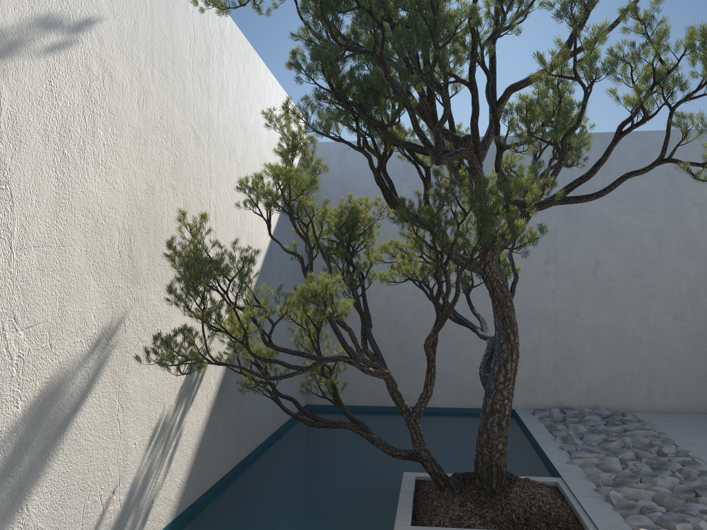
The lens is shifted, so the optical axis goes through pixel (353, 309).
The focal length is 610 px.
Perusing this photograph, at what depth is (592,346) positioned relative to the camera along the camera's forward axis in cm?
607

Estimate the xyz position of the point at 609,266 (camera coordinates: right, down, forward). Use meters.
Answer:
(2.53, -0.43, 6.03)

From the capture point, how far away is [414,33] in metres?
2.14

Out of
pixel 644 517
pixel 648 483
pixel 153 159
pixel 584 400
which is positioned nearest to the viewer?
pixel 153 159

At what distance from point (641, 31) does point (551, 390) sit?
4.33m

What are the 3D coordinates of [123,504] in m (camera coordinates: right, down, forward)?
(-1.00, 0.85, 2.65)

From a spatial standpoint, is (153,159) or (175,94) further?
(175,94)

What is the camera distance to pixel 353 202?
155 inches

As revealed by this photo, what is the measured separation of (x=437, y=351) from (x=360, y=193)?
1.82 meters

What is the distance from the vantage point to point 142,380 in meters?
2.82

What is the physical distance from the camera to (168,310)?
3091 mm

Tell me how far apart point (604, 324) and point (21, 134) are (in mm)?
5452

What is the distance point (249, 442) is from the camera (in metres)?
4.47

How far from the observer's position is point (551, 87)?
8.47ft

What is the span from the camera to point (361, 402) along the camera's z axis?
638cm

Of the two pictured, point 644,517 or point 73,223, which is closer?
point 73,223

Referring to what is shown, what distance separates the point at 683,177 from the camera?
5.92 metres

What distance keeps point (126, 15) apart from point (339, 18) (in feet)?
3.58

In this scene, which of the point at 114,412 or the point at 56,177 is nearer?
the point at 56,177

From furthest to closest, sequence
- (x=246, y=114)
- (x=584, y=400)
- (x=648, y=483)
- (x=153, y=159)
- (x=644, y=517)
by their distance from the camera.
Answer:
(x=584, y=400) → (x=246, y=114) → (x=648, y=483) → (x=644, y=517) → (x=153, y=159)

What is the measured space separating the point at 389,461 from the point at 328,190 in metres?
3.09

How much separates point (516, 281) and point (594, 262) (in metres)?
2.92

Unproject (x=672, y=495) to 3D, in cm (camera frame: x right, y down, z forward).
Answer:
(181, 105, 346)
